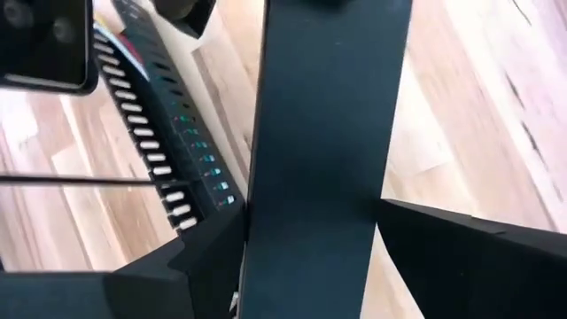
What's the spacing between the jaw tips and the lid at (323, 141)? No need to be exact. 3 centimeters.
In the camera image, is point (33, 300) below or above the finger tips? Point (33, 300) appears below the finger tips in the camera image.
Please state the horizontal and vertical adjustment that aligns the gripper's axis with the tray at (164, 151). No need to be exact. The alignment correction needed for the tray at (164, 151) in the gripper's own frame is 13 centimeters left and 4 centimeters down.
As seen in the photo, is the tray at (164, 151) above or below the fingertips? The tray at (164, 151) appears above the fingertips in the photo.
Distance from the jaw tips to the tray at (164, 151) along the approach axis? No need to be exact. 17 centimeters or so.
